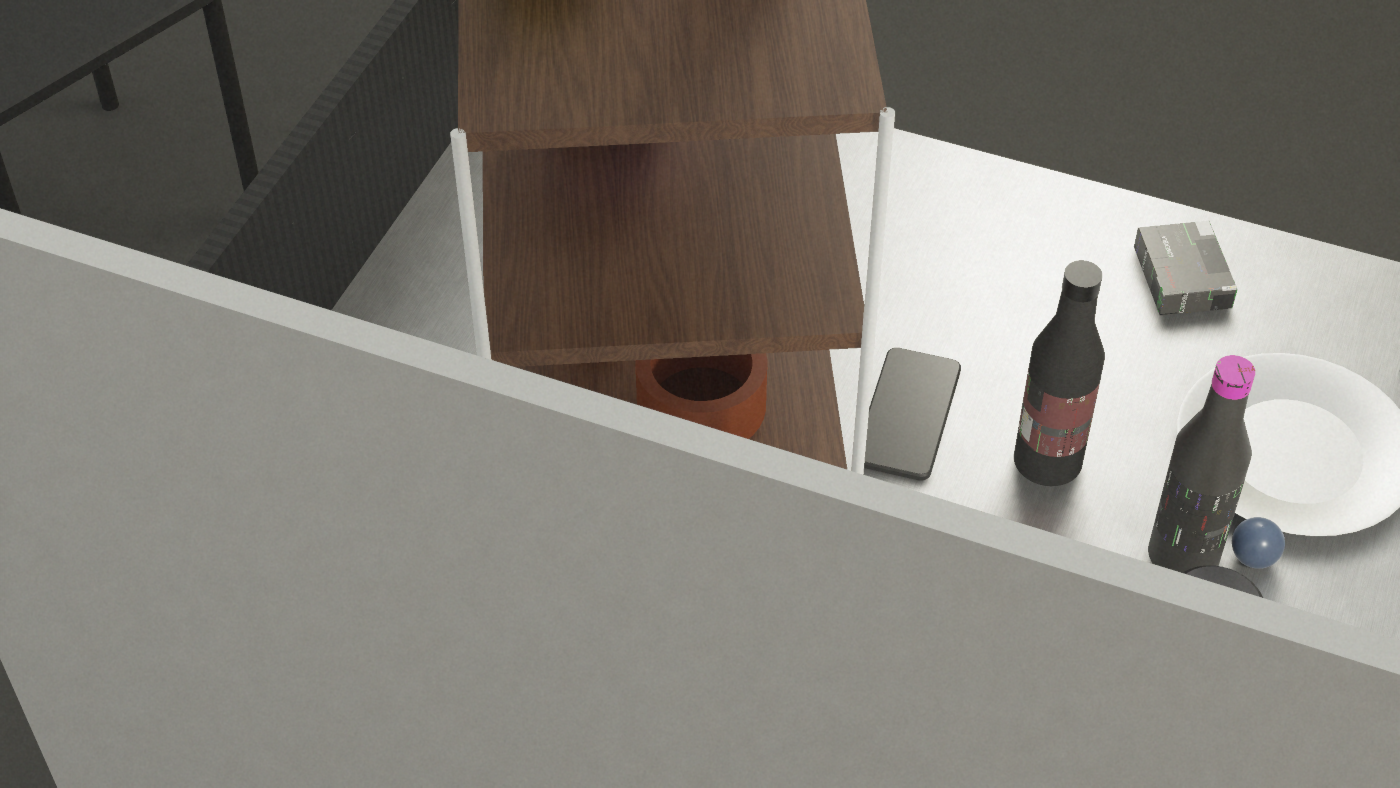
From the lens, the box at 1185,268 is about 1.97 metres away.
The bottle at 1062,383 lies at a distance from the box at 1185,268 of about 0.30 metres.
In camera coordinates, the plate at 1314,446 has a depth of 1.86 metres.
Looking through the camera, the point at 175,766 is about 1.66 metres away.
